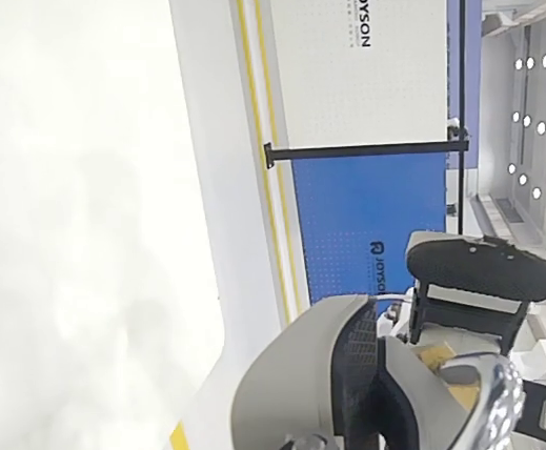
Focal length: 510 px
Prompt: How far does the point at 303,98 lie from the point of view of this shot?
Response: It's roughly 2.98 m from the lens.

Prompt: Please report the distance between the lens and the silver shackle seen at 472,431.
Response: Depth: 0.08 m.

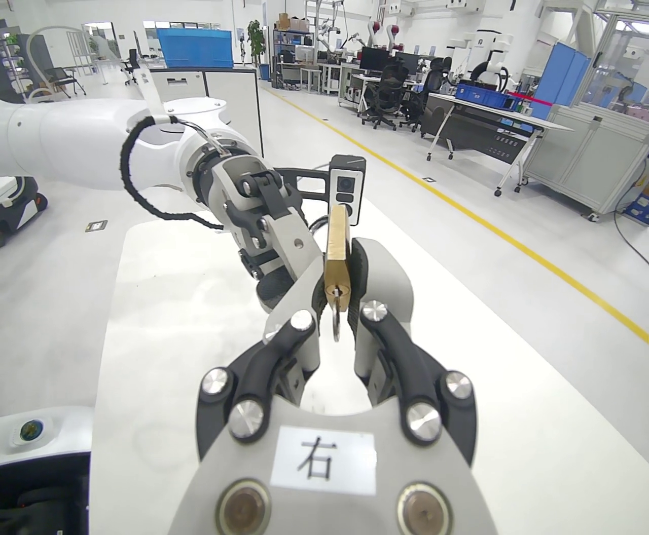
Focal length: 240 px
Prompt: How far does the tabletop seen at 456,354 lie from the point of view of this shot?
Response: It's roughly 0.36 m from the lens.

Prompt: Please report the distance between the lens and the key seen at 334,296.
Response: Depth: 0.11 m.

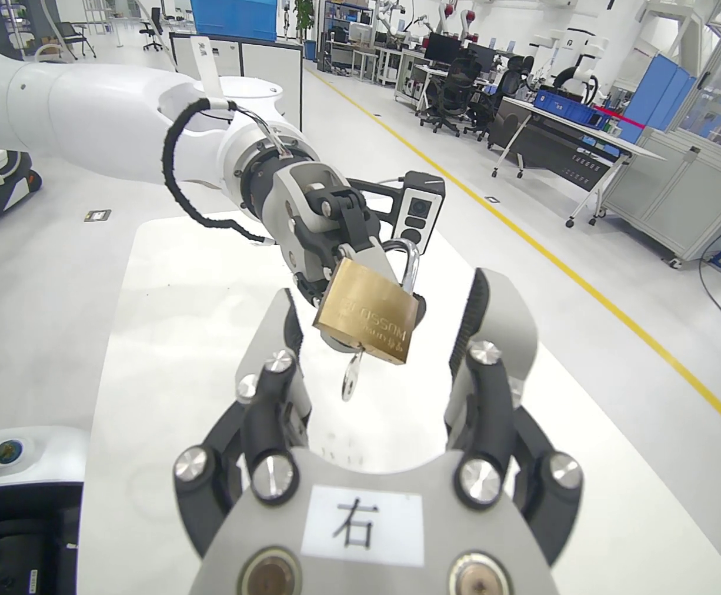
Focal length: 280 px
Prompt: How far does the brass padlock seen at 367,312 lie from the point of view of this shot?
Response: It's roughly 0.12 m from the lens.

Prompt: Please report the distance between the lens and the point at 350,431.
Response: Depth: 0.32 m.

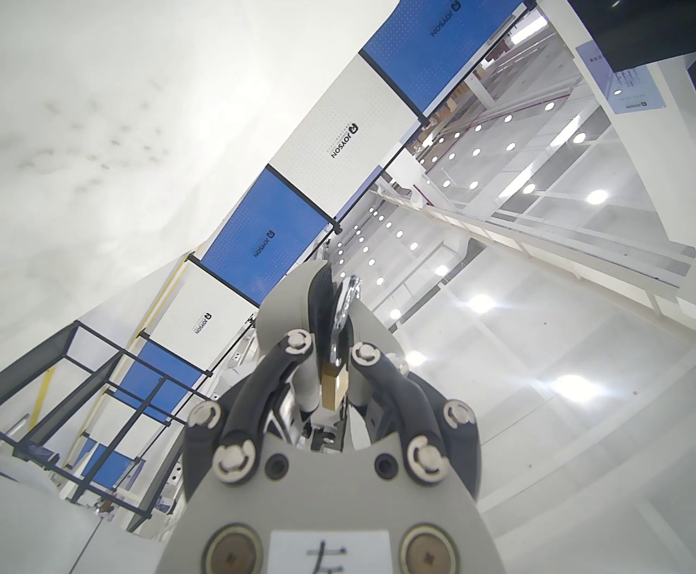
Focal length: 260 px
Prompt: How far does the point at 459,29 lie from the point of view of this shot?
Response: It's roughly 2.21 m from the lens.

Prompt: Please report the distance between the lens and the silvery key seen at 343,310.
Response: Depth: 0.12 m.

